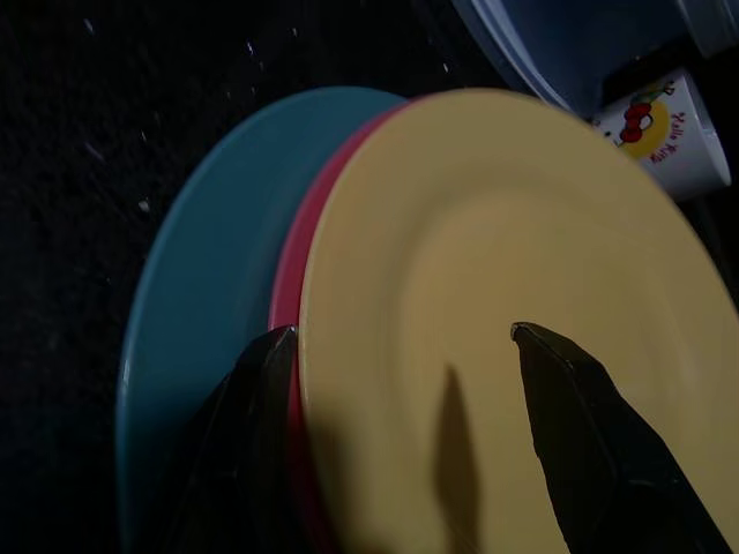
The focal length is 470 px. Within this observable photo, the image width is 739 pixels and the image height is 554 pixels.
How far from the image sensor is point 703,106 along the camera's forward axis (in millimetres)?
320

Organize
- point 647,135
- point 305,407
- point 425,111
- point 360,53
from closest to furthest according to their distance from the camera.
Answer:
1. point 305,407
2. point 425,111
3. point 360,53
4. point 647,135

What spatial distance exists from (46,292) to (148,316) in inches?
1.05

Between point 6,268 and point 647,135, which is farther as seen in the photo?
point 647,135

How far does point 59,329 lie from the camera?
0.109 metres

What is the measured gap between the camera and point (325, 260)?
0.115 metres

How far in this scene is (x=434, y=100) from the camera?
0.158 metres

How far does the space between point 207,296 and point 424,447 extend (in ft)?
0.231

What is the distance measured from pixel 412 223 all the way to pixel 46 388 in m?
0.105

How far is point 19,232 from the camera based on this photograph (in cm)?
10.8

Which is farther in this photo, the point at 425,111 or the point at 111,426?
the point at 425,111

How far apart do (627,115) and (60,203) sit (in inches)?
13.35

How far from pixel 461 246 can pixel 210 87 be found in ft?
0.321

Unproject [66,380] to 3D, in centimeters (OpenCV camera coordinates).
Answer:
(-7.1, 2.6, 10.7)

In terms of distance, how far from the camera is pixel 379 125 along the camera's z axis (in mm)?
140

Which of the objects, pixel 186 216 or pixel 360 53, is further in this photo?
pixel 360 53

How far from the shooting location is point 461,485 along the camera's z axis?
0.425 ft

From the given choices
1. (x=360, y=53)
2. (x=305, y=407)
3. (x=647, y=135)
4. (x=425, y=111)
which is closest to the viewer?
(x=305, y=407)

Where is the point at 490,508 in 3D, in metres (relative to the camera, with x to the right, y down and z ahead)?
(0.034, 0.068, 0.132)

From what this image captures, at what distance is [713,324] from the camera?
20.5cm

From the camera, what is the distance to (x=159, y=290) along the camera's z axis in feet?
0.358

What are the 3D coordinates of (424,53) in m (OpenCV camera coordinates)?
(0.028, -0.115, 0.247)

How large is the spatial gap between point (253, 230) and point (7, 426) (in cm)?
7.1
